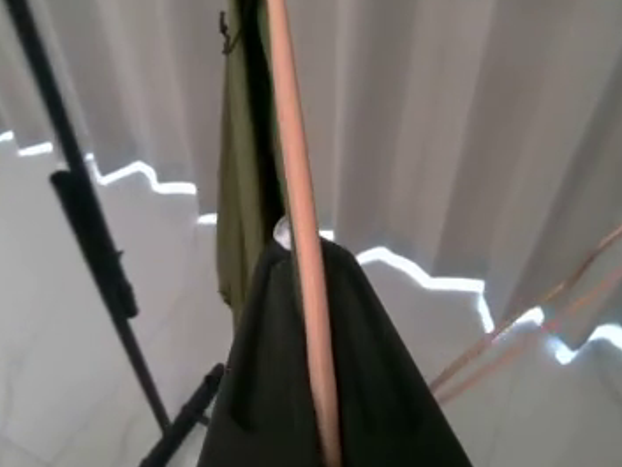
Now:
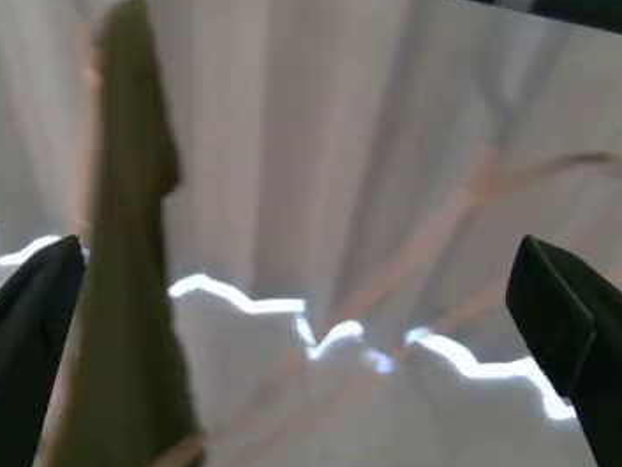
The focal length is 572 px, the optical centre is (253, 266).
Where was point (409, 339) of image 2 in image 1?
[597, 334]
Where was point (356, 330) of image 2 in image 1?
[539, 317]
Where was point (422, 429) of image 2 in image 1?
[603, 425]
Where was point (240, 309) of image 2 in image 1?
[418, 283]
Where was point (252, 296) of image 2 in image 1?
[432, 273]
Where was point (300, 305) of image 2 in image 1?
[480, 286]
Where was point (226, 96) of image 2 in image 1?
[441, 69]
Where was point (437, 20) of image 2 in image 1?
out of view
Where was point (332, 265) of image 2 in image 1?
[524, 246]
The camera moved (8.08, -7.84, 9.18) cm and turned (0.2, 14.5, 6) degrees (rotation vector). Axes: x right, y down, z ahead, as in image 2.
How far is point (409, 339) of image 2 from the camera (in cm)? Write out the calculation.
In image 1: (597, 334)
Lens distortion: too large to triangulate
Estimated depth ≈ 135.0 cm
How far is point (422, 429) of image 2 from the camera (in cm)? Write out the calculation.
In image 1: (603, 425)
Lens distortion: too large to triangulate
Estimated depth ≈ 124.1 cm
